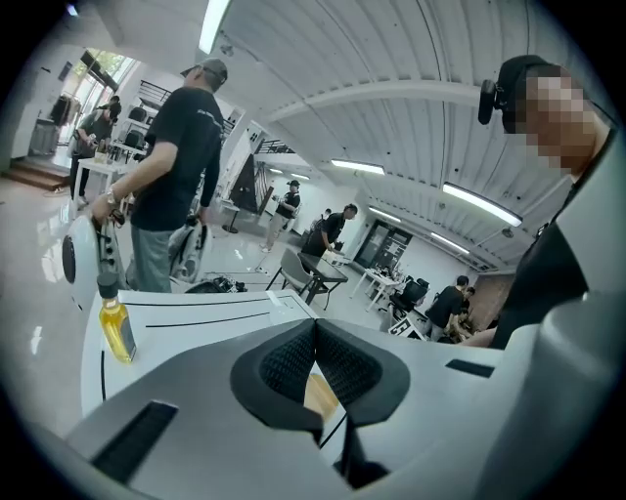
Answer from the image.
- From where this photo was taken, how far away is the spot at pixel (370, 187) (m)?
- 4.42 meters, roughly.
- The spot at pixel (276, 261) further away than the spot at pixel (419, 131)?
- yes
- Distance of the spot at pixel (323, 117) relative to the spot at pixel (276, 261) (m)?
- They're about 3.13 meters apart.
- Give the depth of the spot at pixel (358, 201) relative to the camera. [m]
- It's roughly 4.84 meters from the lens.
